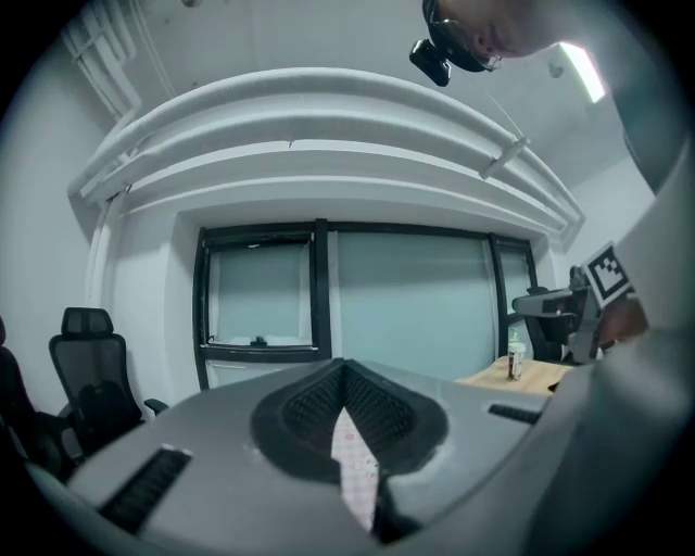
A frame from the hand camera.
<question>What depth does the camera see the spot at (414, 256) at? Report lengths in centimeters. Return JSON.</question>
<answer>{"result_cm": 125.4}</answer>
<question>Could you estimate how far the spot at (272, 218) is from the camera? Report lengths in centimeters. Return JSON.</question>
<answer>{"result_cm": 102.4}</answer>
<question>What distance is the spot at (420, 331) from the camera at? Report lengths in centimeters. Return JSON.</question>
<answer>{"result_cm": 116.7}</answer>
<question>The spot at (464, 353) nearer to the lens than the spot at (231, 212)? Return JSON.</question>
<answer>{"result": false}</answer>
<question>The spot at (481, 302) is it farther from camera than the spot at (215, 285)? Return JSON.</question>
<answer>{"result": true}</answer>
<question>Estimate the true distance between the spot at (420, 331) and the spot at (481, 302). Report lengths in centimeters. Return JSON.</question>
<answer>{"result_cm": 73.7}</answer>
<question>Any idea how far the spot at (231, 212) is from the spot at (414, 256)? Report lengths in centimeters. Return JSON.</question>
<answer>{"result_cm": 133.9}</answer>
